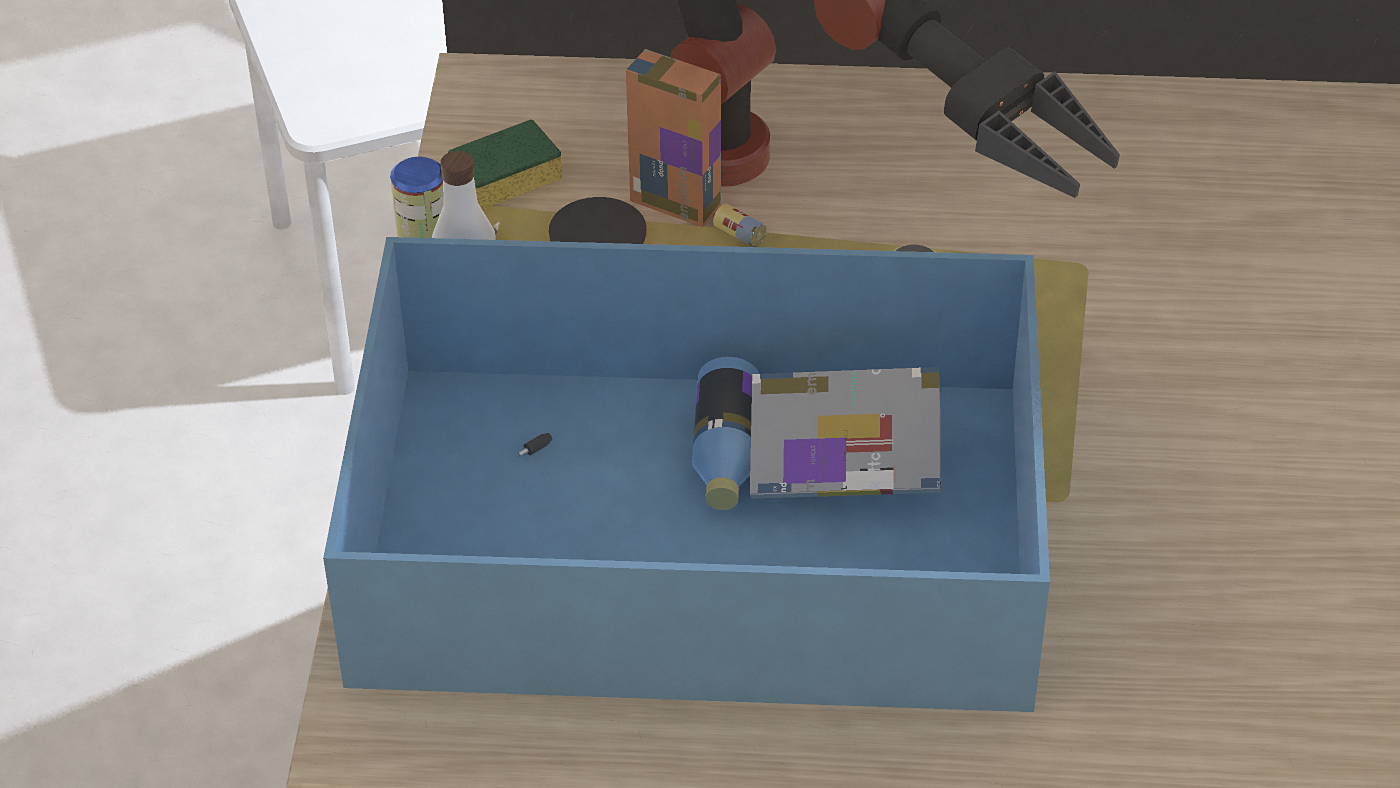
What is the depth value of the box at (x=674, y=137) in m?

Somewhere near 2.79 m.

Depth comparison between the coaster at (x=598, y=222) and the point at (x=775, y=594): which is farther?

My answer is the coaster at (x=598, y=222).

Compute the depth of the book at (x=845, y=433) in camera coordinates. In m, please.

It's roughly 2.54 m from the lens.

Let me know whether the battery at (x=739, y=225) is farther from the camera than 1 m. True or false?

true

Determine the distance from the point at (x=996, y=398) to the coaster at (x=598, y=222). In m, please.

Approximately 0.47 m.

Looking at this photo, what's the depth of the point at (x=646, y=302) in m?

Around 2.62 m.

